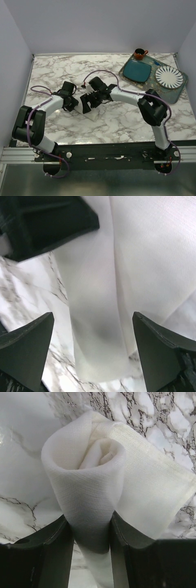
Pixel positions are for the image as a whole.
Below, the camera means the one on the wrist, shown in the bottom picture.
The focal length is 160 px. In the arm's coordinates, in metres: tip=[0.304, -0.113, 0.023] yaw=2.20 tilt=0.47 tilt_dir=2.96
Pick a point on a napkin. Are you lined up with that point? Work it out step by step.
Napkin: at (89, 482)
Where the gripper would land: (91, 512)
Error right in the image ≈ -0.012 m
Error up in the image ≈ 0.052 m
Image right, in the arm's axes = (cos(yaw), sin(yaw)) = (cos(2.20), sin(2.20)) = (-0.589, 0.808)
Image up, in the arm's axes = (-sin(yaw), cos(yaw)) = (-0.808, -0.589)
Move = error right · image right + error up · image up = -0.012 · (-0.589, 0.808) + 0.052 · (-0.808, -0.589) = (-0.035, -0.040) m
Target = tip + move = (0.304, -0.113) + (-0.035, -0.040) = (0.269, -0.153) m
Distance to move = √((-0.035)² + (-0.040)²) = 0.053 m
Lined up (within 0.02 m)? 0.053 ≥ 0.02, so no
